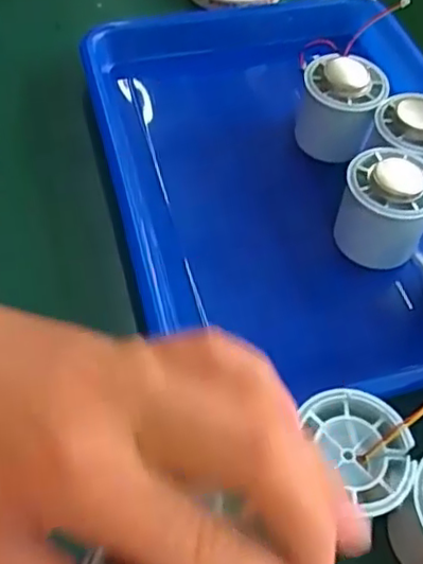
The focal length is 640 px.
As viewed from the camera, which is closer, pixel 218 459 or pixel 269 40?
pixel 218 459

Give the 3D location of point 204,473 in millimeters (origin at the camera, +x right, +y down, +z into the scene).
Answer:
(-2, 50, 172)

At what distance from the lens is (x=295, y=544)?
7.00 inches

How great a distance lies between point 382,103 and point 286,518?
30.5 cm

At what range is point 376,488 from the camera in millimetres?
280

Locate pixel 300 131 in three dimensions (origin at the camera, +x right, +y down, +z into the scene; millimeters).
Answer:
(62, -104, 444)

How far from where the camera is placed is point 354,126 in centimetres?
42.4

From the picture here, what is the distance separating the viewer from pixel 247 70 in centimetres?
49.9

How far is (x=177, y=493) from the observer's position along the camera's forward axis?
17.2 centimetres

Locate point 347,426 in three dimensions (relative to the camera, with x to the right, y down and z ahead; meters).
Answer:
(0.062, 0.066, 0.298)

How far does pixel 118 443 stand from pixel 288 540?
0.173ft

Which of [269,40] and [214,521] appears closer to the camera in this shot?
[214,521]

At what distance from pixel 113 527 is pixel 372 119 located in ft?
1.071

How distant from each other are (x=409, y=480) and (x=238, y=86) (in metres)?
0.335

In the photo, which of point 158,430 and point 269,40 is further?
point 269,40

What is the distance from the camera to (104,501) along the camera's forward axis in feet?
0.553

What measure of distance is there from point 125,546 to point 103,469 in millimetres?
23

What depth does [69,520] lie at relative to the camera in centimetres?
17.3

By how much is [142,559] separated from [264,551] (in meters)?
0.033

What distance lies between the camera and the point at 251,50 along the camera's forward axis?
1.625ft

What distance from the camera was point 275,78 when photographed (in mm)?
499
